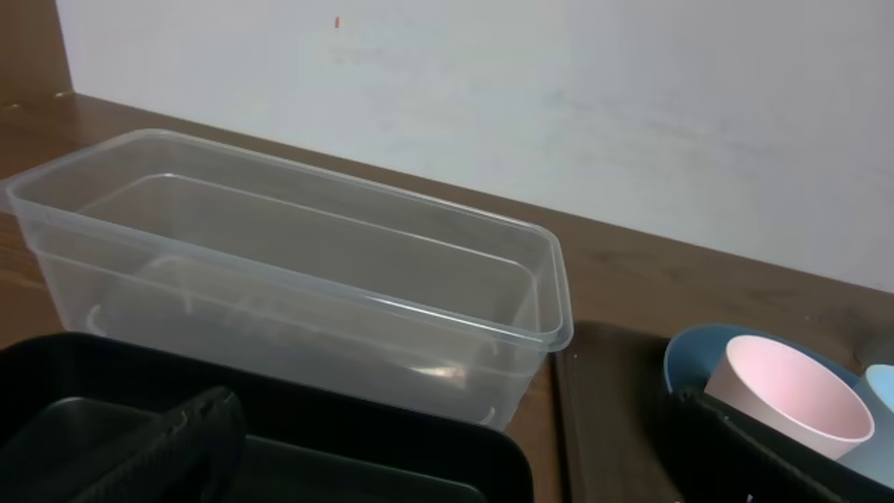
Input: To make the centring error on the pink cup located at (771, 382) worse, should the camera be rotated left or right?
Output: left
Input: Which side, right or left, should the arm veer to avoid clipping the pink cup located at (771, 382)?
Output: left
